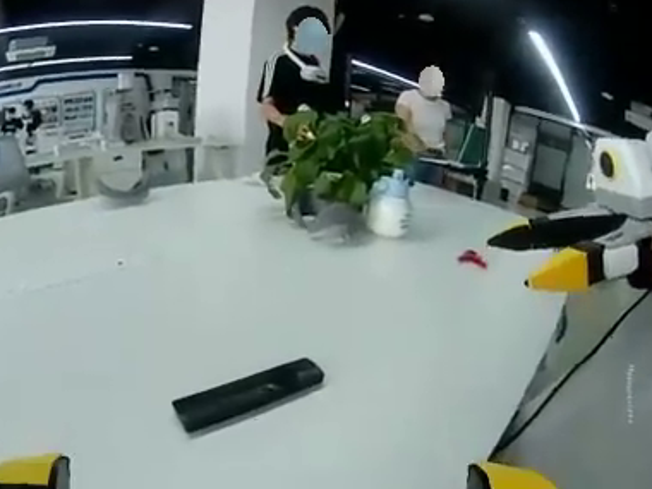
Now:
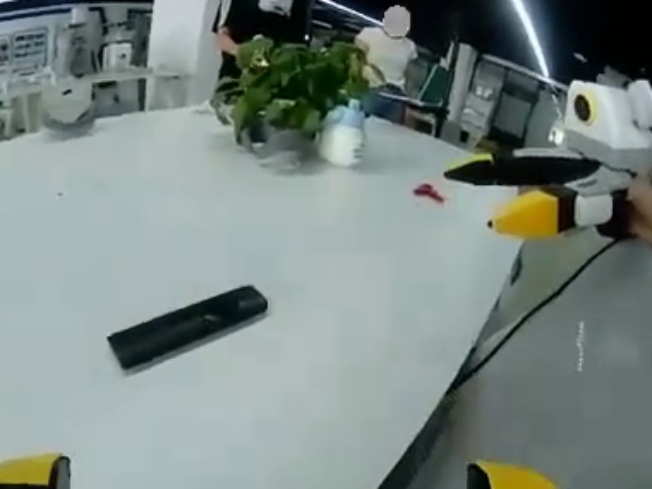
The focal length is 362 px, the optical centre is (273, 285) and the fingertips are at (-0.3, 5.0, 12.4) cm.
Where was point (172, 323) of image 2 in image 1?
[235, 391]
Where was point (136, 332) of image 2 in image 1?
[200, 398]
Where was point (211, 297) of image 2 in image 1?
[271, 368]
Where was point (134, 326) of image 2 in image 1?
[198, 393]
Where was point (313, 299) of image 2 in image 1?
[366, 370]
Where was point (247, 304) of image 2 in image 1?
[305, 375]
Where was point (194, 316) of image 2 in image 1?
[255, 385]
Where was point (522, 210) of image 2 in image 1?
[555, 267]
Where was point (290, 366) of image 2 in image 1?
[345, 433]
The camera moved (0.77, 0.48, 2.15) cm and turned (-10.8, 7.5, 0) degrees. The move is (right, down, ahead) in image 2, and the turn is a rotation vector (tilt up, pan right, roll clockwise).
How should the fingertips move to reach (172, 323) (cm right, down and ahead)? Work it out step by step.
Same point in image 1: (235, 391)
Lens distortion: too large to triangulate
Depth by eye ≈ 30.8 cm
Right of the camera ≈ -8.8 cm
Down from the camera ≈ 3.3 cm
Offset = (right, down, depth) - fingertips = (-8.8, 3.3, 30.8) - (-0.3, 5.0, 12.4) = (-8.5, -1.7, 18.4) cm
Between the fingers? no
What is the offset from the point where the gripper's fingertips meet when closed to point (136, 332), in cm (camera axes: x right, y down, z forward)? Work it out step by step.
Same point in image 1: (200, 398)
Lens distortion: too large to triangulate
Depth by eye ≈ 29.3 cm
Right of the camera ≈ -11.8 cm
Down from the camera ≈ 4.0 cm
Offset = (right, down, depth) - fingertips = (-11.8, 4.0, 29.3) - (-0.3, 5.0, 12.4) = (-11.5, -1.0, 16.9) cm
Between the fingers? no
